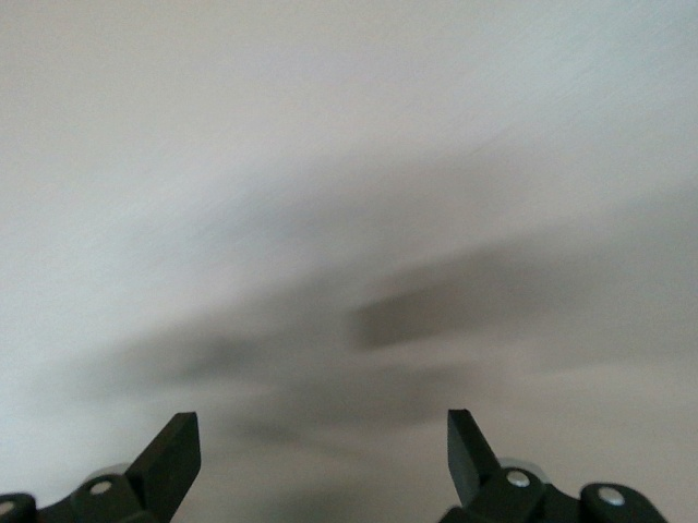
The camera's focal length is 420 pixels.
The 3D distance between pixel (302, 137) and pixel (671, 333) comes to 172 mm.
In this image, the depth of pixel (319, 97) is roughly 176 mm.
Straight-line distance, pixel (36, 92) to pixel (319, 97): 151 mm.
